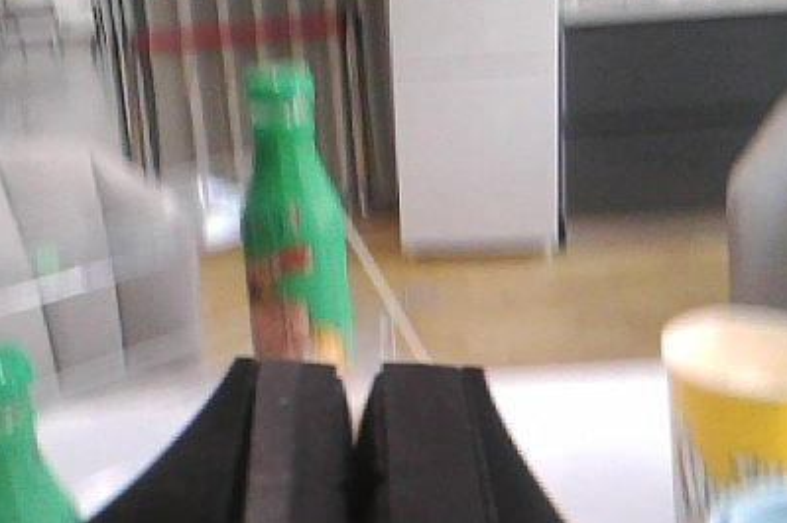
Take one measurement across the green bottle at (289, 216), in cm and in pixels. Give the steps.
Actual size ≈ 6.2 cm
Opposite edges: (243, 220), (343, 212)
Size in the image = √((343 - 243)² + (220 - 212)²) = 100 px
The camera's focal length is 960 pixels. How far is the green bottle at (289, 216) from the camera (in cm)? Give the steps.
Distance from the camera = focal length × actual size / size in the image = 960 × 6.2 / 100 = 59.5 cm
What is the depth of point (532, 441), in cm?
89.4
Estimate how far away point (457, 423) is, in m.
0.10
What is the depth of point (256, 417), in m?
0.10
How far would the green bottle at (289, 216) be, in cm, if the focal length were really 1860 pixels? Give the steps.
Distance from the camera = focal length × actual size / size in the image = 1860 × 6.2 / 100 = 115.3 cm
